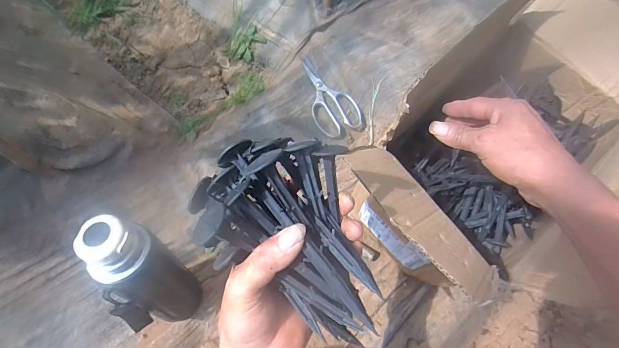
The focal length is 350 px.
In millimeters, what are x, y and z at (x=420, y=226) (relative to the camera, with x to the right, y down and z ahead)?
(118, 55, 376)

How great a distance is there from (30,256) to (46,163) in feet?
0.46

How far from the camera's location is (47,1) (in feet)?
3.16

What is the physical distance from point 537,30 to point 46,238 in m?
0.80

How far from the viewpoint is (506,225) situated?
496mm

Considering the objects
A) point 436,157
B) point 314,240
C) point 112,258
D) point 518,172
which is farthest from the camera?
point 436,157

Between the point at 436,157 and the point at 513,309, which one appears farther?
the point at 513,309

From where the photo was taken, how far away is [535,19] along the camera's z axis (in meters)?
0.53

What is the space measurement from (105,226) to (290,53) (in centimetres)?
57.2

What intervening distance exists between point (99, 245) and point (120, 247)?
20mm

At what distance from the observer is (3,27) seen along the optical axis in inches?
31.87

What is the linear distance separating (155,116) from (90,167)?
0.20m

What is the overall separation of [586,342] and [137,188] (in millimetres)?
781

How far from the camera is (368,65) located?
2.615 feet

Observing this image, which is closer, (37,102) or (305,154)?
(305,154)

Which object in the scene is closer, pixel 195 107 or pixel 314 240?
pixel 314 240

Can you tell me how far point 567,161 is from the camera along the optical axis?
288 mm

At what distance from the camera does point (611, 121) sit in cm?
50.3

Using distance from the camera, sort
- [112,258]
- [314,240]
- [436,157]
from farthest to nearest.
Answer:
[436,157] > [112,258] > [314,240]

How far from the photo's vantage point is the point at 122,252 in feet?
1.23

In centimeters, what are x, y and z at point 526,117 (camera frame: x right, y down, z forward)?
(19.2, -5.0, 31.4)

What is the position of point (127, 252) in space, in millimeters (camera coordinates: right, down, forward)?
(-198, 86, 386)

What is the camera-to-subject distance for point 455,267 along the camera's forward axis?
343mm
